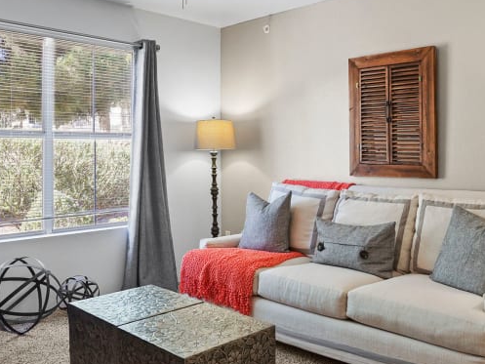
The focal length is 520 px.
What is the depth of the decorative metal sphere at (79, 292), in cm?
394.9
